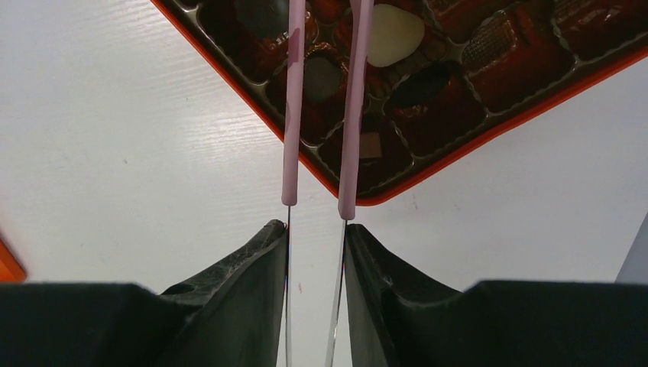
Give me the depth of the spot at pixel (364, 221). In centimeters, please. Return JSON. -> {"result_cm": 28.2}
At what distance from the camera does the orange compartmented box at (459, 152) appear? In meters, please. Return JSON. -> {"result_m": 0.176}
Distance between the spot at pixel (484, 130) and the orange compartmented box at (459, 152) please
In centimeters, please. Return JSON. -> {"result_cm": 1.6}
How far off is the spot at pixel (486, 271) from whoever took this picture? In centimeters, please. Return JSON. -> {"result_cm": 31.6}
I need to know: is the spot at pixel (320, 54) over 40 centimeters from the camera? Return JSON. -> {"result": false}
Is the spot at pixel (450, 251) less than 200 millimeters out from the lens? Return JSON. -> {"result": false}
